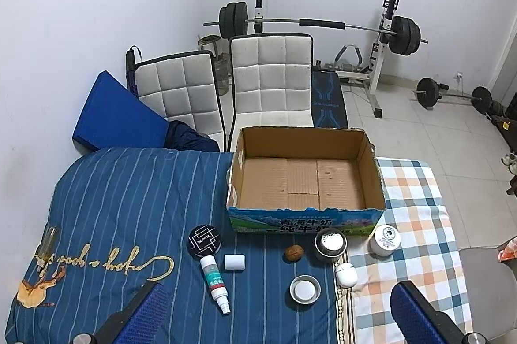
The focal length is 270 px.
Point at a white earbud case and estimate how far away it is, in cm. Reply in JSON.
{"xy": [346, 274], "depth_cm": 56.0}
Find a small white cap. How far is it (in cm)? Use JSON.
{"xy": [234, 262], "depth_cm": 55.7}
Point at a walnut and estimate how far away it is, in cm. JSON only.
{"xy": [294, 253], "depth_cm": 57.9}
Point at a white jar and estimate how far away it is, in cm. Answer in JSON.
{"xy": [384, 240], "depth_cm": 58.2}
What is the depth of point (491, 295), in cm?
77.4
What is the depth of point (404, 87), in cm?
232.9
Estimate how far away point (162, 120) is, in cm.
108.4
